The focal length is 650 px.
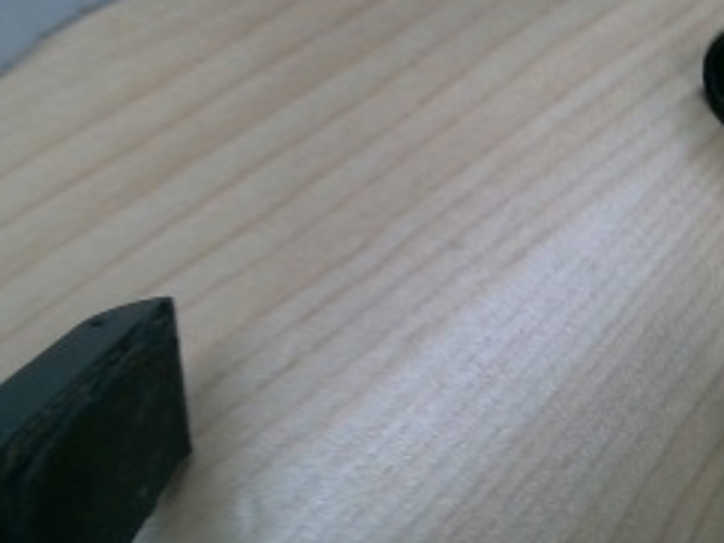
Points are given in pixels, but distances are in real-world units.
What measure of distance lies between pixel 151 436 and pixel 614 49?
0.114 m

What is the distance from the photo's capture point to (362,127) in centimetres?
12.6

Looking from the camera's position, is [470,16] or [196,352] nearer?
[196,352]

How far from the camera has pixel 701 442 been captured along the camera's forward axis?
0.094m

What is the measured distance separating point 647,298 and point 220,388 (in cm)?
7.1

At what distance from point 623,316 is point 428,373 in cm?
3.4

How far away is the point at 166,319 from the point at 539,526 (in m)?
0.059

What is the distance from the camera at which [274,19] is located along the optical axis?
5.54 inches

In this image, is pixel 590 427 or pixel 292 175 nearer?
pixel 590 427

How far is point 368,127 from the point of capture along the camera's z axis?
0.412 ft

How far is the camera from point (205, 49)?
138 millimetres

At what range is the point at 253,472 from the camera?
9.7 cm

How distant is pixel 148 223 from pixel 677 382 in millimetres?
93

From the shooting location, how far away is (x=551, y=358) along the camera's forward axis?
102 millimetres

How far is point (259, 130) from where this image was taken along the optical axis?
12.7 cm

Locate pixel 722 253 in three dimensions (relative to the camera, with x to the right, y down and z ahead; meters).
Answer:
(0.062, -0.003, 0.108)

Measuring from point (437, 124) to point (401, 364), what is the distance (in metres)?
0.049

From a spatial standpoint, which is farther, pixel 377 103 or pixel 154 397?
pixel 377 103

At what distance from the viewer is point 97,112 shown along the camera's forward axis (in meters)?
0.132

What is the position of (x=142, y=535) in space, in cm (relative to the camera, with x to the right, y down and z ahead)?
(-3.1, 3.8, 9.4)

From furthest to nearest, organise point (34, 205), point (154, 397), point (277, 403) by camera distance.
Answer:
point (34, 205), point (277, 403), point (154, 397)

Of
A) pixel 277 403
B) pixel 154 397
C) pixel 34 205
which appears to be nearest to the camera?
pixel 154 397

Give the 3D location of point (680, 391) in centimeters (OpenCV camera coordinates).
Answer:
(5.0, 1.9, 9.8)
